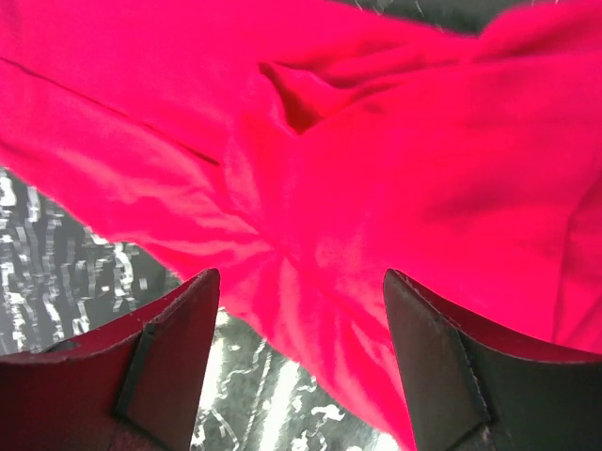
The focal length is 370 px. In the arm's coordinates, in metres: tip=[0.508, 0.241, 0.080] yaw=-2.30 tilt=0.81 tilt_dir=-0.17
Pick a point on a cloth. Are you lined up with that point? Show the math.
Cloth: at (304, 147)
Where the gripper would land, going straight down: (351, 247)
Offset right in the picture ≈ -0.028 m
Offset up in the picture ≈ 0.052 m
Picture right, in the arm's axes = (cos(yaw), sin(yaw)) = (cos(-2.30), sin(-2.30)) = (-0.666, -0.746)
Picture up, in the arm's axes = (-sin(yaw), cos(yaw)) = (0.746, -0.666)
Move = offset right × picture right + offset up × picture up = -0.028 × (-0.666, -0.746) + 0.052 × (0.746, -0.666) = (0.057, -0.014) m
New position = tip + move = (0.508, 0.241) + (0.057, -0.014) = (0.565, 0.227) m
Distance to move = √(0.057² + (-0.014)²) = 0.059 m
Lined up (within 0.02 m)? 0.059 ≥ 0.02, so no
